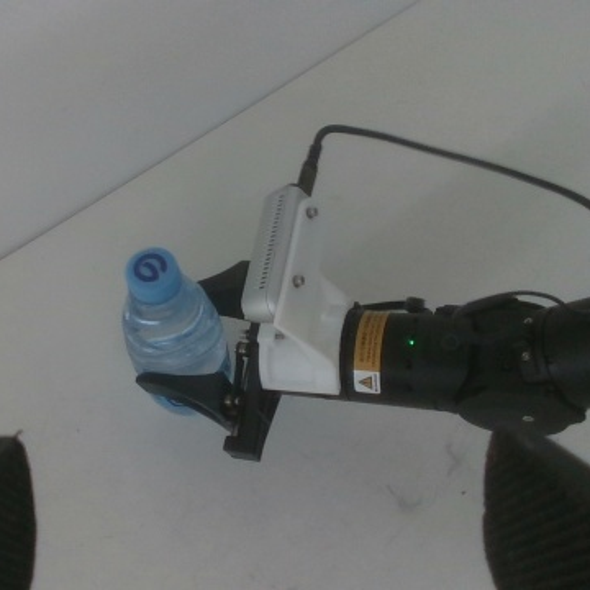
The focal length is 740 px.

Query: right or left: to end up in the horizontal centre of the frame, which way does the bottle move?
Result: right
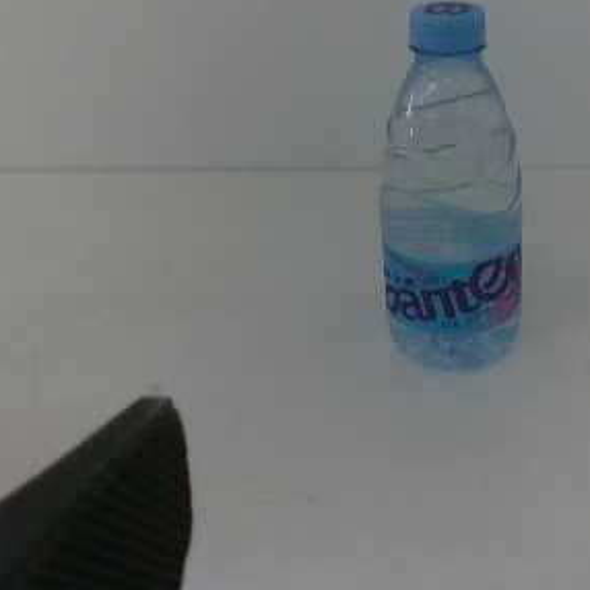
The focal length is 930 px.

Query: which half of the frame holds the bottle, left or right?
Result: right
